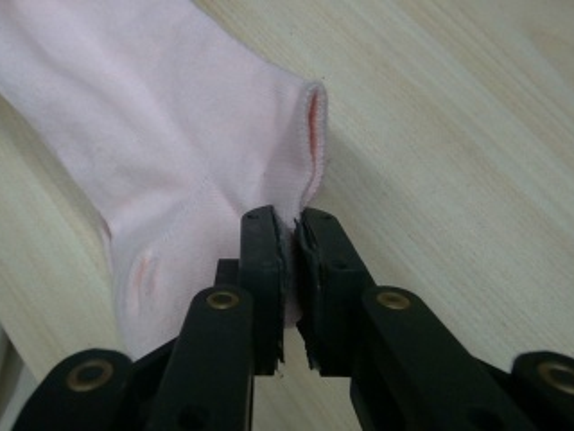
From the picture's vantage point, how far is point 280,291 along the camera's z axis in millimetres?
75

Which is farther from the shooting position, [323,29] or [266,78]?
[323,29]

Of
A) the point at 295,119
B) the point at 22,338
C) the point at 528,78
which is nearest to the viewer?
the point at 295,119

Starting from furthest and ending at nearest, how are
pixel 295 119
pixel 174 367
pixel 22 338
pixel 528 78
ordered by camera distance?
pixel 528 78 > pixel 22 338 > pixel 295 119 > pixel 174 367

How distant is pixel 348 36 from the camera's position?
16.9cm

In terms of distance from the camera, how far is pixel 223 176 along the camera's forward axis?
0.350 feet

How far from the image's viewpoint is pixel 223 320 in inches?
2.50

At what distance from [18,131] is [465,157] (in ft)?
0.611

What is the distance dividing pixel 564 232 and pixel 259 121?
4.90 inches

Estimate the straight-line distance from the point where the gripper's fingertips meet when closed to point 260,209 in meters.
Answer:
0.019

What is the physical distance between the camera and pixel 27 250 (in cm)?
14.9

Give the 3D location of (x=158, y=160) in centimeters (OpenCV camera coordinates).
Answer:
(-3.7, -1.6, 11.0)

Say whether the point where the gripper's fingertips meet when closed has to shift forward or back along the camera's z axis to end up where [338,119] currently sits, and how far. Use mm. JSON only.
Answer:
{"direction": "forward", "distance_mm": 49}

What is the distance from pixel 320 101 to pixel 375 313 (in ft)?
0.180

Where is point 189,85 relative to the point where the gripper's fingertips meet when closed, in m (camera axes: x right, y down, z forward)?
(-0.028, -0.045, 0.001)

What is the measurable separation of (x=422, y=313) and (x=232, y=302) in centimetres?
3.2

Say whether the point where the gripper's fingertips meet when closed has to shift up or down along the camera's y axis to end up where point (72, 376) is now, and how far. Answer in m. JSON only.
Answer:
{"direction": "down", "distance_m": 0.017}

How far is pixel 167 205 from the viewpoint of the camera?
10.7cm

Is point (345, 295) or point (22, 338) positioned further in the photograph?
point (22, 338)

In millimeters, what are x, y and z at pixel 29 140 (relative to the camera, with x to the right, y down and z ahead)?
(-111, -32, 158)

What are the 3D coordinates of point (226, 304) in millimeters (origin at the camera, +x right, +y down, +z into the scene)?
(-11, 16, 68)

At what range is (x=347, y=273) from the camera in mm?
73

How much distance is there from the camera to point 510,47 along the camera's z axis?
0.554ft

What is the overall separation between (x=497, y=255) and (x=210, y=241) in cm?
11.2

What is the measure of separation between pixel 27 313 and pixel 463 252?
6.68 inches

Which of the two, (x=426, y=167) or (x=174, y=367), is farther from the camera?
(x=426, y=167)

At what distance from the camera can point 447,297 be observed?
0.489ft
